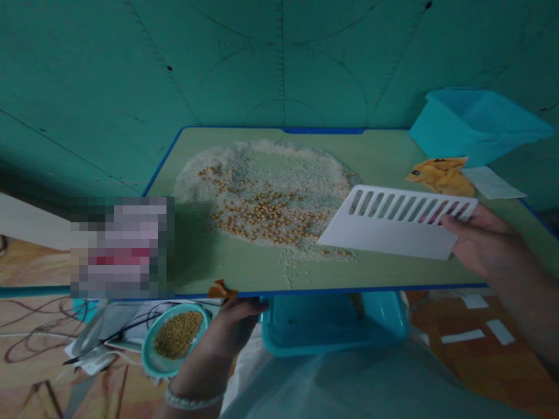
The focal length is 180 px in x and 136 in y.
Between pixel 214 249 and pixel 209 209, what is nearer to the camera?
pixel 214 249

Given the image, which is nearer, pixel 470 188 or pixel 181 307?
pixel 470 188

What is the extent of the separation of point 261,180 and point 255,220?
10.4 cm

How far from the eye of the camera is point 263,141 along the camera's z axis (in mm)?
391

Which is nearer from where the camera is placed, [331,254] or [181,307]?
[331,254]

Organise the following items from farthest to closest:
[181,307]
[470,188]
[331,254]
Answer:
[181,307] > [470,188] > [331,254]

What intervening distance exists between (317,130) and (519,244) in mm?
420

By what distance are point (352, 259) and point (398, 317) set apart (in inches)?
4.82

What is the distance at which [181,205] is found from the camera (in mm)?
302

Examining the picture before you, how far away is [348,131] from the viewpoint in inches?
16.25

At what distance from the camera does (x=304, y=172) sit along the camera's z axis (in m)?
0.336

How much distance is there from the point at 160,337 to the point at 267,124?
961 mm

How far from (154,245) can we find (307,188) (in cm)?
23.8

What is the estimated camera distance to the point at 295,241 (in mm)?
250

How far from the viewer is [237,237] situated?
0.864 ft

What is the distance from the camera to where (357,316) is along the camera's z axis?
30.7 centimetres

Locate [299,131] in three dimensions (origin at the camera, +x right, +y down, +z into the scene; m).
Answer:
(0.046, -0.238, 0.419)

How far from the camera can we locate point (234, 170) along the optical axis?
1.099 ft

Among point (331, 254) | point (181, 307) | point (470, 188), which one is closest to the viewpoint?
point (331, 254)

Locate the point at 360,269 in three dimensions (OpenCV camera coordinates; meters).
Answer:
(0.106, 0.105, 0.230)

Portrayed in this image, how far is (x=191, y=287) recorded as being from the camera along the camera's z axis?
0.234 metres

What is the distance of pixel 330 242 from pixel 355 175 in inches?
7.10

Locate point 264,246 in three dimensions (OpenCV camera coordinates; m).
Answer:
(-0.020, 0.068, 0.254)
